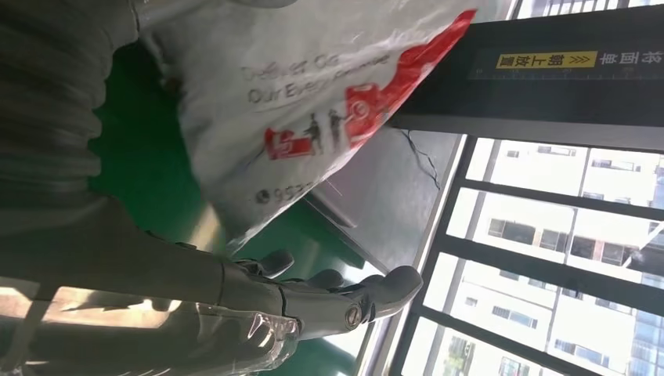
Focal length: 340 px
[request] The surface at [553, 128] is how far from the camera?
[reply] Approximately 13.1 inches
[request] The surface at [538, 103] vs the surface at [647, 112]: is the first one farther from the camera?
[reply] Yes
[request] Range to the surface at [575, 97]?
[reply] Approximately 12.7 inches
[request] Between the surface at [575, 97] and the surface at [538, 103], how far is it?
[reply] Approximately 1.2 inches
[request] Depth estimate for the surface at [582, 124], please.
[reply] Approximately 12.3 inches
